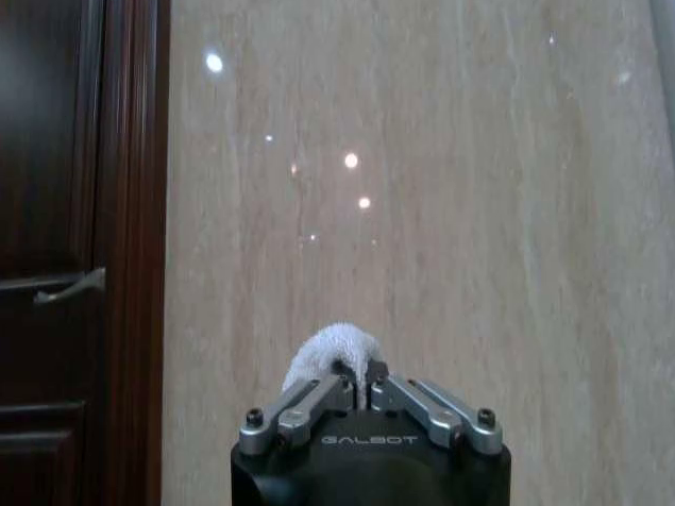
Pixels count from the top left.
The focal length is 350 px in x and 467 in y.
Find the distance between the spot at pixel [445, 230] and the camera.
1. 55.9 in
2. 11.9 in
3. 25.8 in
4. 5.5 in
2
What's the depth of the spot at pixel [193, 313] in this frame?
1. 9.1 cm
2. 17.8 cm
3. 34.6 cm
3
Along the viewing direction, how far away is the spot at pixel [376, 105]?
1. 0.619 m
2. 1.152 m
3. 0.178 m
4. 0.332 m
4
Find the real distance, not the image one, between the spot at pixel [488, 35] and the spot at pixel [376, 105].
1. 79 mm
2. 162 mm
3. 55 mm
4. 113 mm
4
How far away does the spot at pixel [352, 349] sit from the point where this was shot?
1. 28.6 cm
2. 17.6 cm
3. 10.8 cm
2
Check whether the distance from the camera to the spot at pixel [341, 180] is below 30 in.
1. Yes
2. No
1
